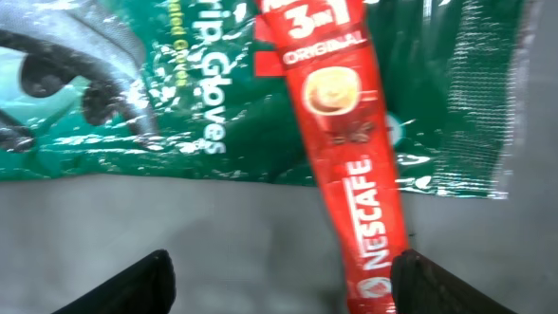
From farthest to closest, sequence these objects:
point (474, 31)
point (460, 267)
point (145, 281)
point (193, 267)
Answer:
point (193, 267), point (460, 267), point (474, 31), point (145, 281)

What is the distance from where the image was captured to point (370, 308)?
13.0 cm

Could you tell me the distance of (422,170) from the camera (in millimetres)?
119

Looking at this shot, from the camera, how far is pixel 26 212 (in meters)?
0.153

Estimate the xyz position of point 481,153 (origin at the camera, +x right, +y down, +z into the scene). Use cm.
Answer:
(7.7, -0.1, 11.4)

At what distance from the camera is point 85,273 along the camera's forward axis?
0.157m

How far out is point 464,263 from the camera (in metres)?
0.125

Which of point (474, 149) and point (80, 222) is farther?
point (80, 222)

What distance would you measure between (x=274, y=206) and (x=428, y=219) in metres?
0.064

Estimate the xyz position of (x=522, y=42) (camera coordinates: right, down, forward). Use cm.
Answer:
(8.3, -3.9, 10.2)

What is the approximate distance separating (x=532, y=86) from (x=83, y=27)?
6.34 inches

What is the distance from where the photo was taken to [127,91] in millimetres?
119

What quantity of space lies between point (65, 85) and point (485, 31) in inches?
6.03

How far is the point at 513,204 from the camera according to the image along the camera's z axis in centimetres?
11.7

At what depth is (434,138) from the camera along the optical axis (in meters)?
0.115

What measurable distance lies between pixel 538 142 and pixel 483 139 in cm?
1.9

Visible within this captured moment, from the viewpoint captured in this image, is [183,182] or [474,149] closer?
[474,149]

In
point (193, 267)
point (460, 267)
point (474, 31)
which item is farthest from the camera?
point (193, 267)

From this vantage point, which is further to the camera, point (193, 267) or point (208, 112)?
point (193, 267)

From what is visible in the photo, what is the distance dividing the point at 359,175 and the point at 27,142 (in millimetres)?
134

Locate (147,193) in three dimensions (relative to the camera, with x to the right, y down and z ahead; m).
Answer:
(-0.059, 0.017, 0.140)

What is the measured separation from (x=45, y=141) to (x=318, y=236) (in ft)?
0.395

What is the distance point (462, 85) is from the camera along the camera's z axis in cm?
10.8
